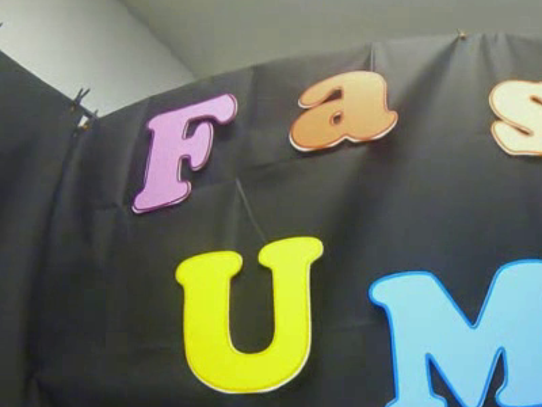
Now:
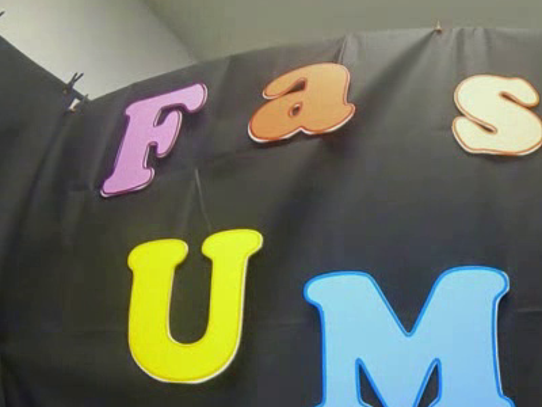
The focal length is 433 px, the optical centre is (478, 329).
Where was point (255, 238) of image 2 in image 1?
[315, 244]
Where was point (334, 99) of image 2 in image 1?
[374, 107]
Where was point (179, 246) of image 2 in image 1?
[232, 257]
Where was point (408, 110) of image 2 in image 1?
[446, 116]
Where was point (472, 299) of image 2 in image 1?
[528, 290]
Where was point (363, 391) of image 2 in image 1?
[435, 384]
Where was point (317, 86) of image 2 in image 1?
[354, 94]
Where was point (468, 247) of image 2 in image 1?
[519, 242]
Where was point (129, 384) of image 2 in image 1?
[190, 400]
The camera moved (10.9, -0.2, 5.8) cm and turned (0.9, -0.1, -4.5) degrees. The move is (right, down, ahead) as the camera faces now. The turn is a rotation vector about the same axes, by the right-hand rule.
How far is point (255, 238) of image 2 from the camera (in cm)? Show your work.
In image 1: (315, 244)
Lens distortion: too large to triangulate
Depth ≈ 65.8 cm
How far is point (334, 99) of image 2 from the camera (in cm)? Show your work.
In image 1: (374, 107)
Lens distortion: too large to triangulate
Depth ≈ 69.7 cm
